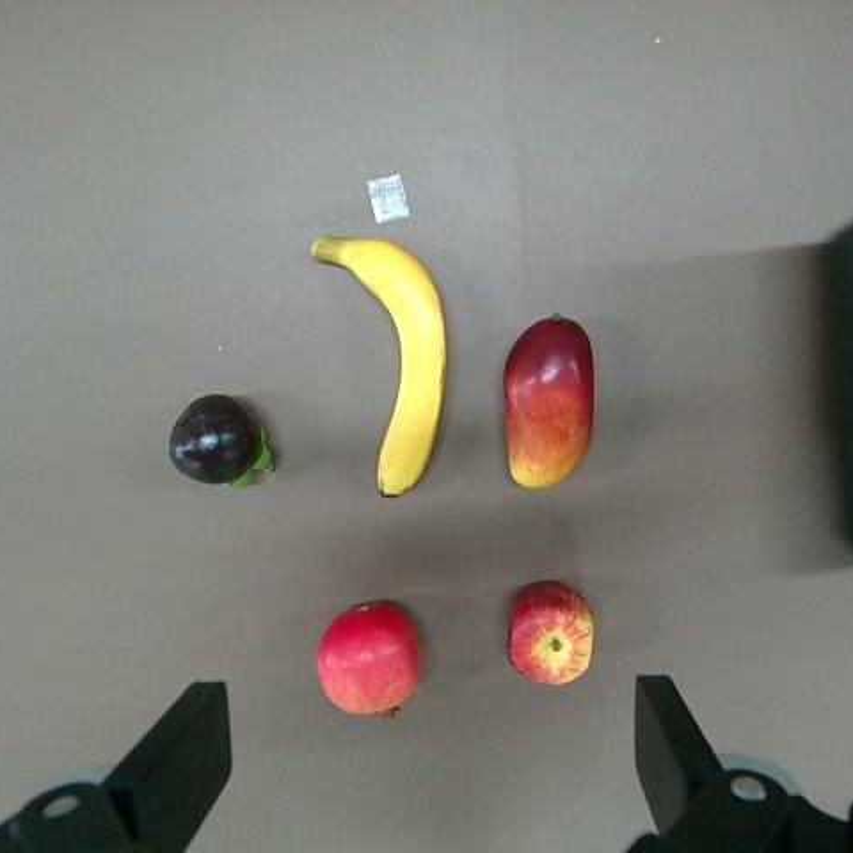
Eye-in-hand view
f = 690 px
> how far do my fingers have to go to hit the banana, each way
(A) 3.9 centimeters left; 8.5 centimeters down; 32.0 centimeters forward
(B) 3.9 centimeters right; 8.5 centimeters up; 32.0 centimeters forward
(C) 3.9 centimeters left; 8.5 centimeters up; 32.0 centimeters forward
(D) 3.9 centimeters right; 8.5 centimeters down; 32.0 centimeters forward
C
> teleop check: sideways distance from claw to the apple?
(A) 6.1 centimeters left
(B) 6.1 centimeters right
B
> What advance is still needed to bring the fingertips level with the apple?
(A) 6.5 centimeters
(B) 11.1 centimeters
(C) 31.9 centimeters
(D) 18.8 centimeters
C
